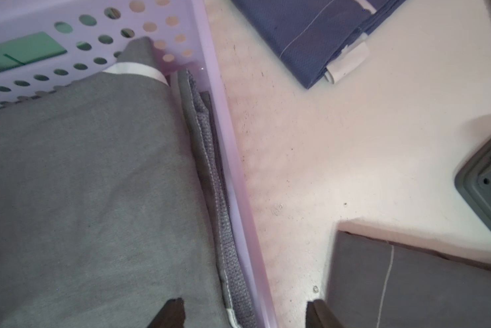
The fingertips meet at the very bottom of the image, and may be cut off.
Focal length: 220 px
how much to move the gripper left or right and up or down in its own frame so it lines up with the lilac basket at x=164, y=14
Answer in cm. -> 5.8 cm to the left / 11.6 cm up
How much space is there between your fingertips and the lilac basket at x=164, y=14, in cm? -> 17.0 cm
